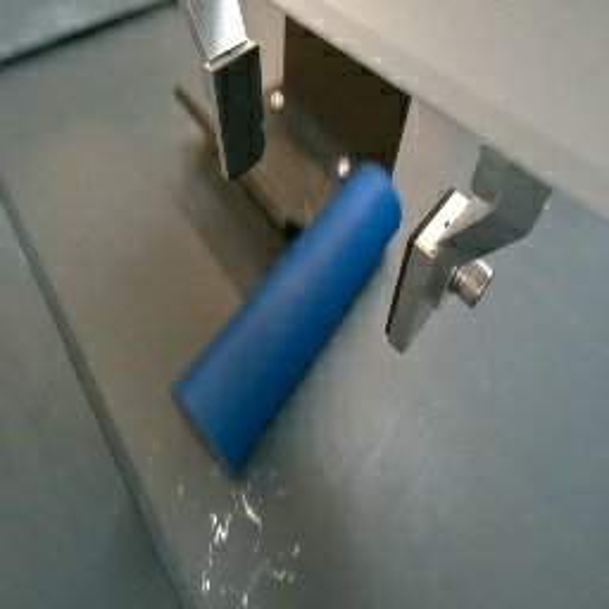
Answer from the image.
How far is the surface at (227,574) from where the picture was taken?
164 millimetres or so.
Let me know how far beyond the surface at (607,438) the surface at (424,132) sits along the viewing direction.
Looks like 108 millimetres.
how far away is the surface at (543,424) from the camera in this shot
Maybe 201 millimetres.
